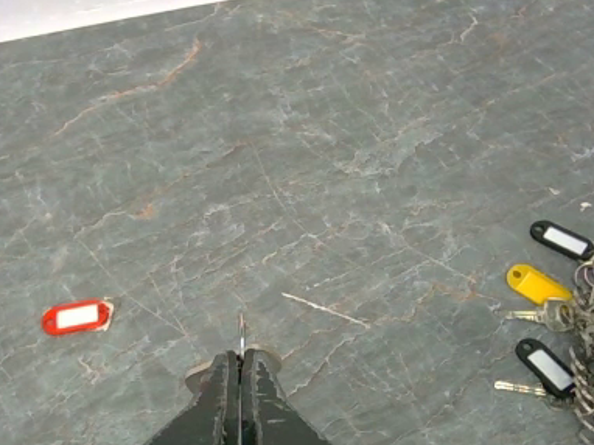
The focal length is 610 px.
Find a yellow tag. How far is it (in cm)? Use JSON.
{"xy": [527, 280], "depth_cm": 44.3}
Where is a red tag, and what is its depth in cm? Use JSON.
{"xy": [86, 315], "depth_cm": 44.3}
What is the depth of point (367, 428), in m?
0.393
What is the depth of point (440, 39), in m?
0.594
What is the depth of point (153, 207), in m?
0.499
